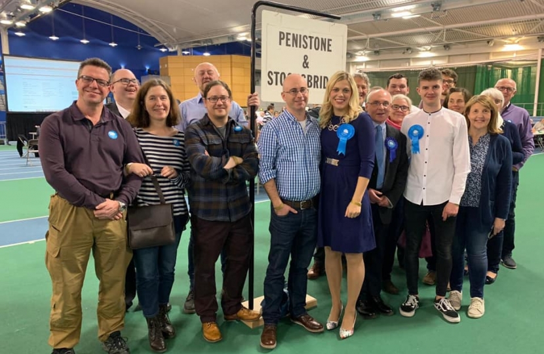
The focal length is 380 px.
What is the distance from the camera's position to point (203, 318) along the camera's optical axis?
250cm

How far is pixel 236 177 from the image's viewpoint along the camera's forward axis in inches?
90.0

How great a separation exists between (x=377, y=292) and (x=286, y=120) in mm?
1485

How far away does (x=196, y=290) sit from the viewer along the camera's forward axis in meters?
2.47

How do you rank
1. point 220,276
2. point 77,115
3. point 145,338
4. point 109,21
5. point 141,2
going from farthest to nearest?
point 109,21, point 141,2, point 220,276, point 145,338, point 77,115

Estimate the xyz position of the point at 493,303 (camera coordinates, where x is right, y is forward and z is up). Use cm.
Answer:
(173, 298, -99)

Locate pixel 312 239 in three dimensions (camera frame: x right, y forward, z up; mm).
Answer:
(263, 2451, -401)

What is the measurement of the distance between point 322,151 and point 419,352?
1.37 meters

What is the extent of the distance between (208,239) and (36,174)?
8330 millimetres

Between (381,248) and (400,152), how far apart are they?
701 millimetres

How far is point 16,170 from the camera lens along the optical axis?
31.8 feet

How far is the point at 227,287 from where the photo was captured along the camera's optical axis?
262 centimetres

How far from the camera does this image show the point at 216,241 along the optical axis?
240cm

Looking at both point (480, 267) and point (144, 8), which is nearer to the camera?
point (480, 267)

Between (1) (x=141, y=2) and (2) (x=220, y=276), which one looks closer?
(2) (x=220, y=276)

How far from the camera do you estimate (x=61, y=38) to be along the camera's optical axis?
675 inches

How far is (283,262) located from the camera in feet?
7.93

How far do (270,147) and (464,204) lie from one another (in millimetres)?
1511

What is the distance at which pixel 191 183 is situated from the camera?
2.39 metres

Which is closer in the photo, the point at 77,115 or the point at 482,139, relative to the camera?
the point at 77,115

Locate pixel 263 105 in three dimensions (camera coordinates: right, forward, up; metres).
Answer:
(-0.42, 19.81, 3.72)

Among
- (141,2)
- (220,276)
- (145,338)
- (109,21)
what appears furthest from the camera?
(109,21)

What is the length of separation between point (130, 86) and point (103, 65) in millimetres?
617
